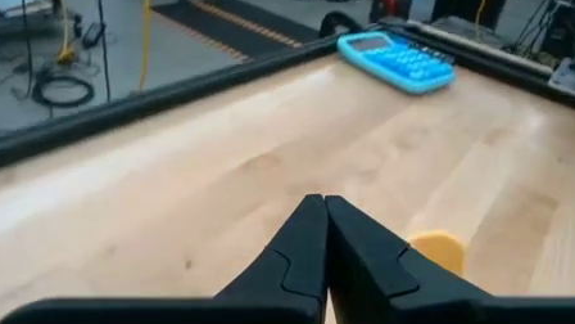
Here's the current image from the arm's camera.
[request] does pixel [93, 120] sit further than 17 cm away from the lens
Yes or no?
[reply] Yes.
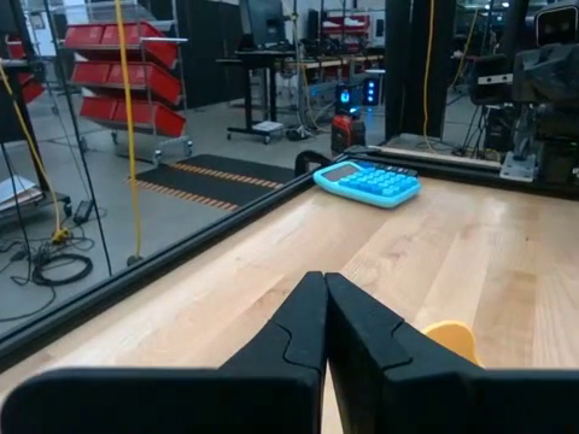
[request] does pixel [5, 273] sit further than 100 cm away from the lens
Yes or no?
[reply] Yes.
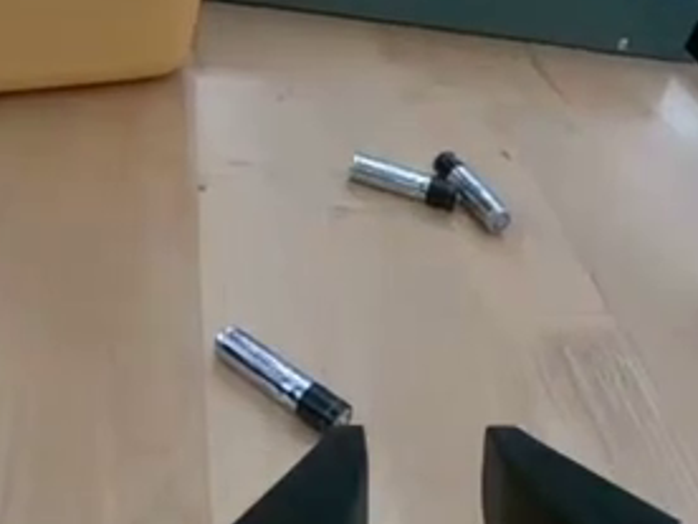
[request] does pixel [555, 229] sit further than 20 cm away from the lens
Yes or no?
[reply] Yes.
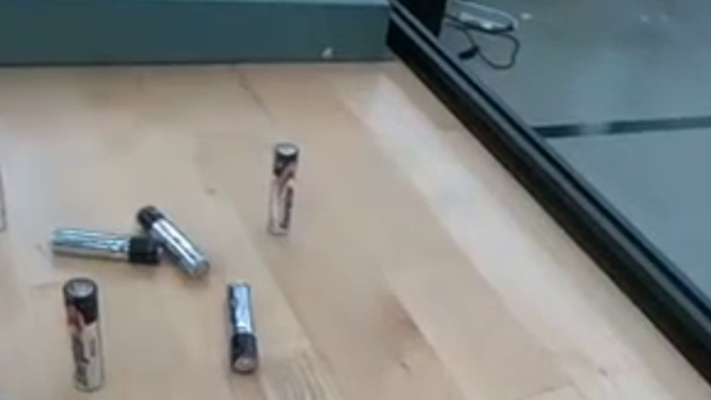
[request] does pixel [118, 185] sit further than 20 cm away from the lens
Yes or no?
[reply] Yes.
